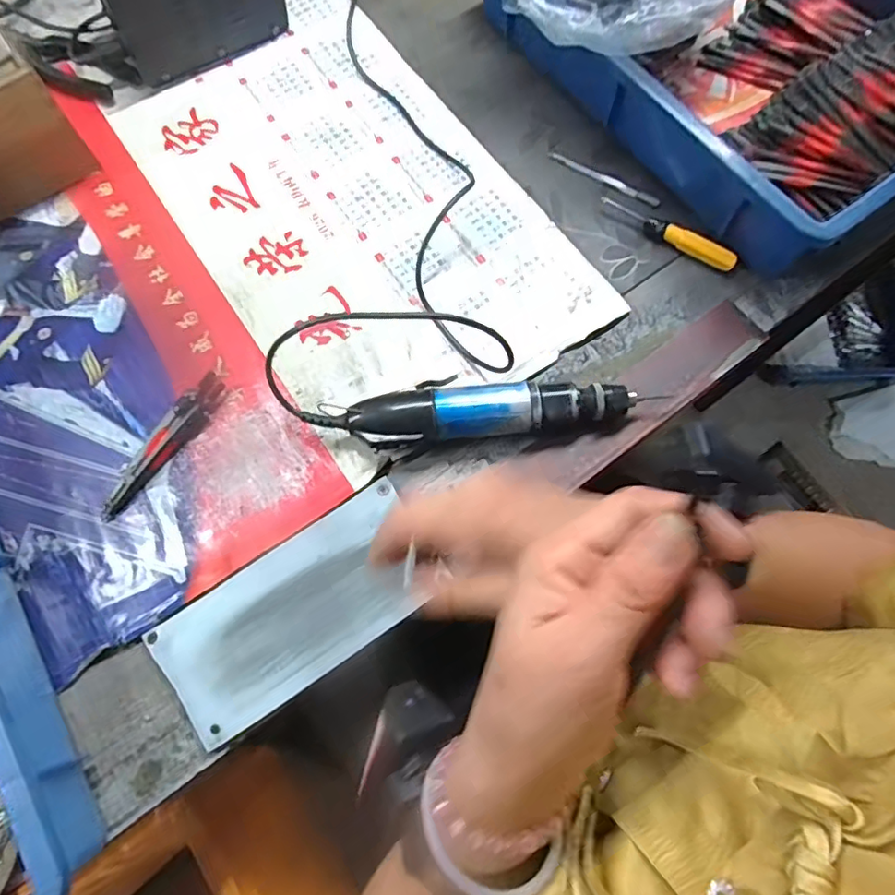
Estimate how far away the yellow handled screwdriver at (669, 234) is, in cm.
48.6
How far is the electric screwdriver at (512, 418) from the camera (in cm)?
42.3
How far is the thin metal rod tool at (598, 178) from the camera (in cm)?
51.3
